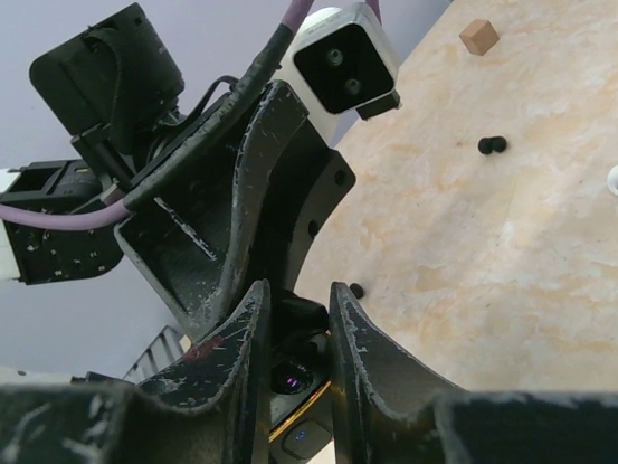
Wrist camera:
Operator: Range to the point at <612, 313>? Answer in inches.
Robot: around 11.8 inches
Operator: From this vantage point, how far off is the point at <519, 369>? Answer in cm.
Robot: around 32.1 centimetres
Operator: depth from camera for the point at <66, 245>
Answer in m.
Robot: around 0.284 metres
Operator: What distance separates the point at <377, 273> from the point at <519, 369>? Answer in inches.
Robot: around 7.2 inches
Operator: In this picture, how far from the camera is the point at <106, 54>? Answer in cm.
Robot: around 25.6 centimetres
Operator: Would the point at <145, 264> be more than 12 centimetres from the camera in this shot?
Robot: yep
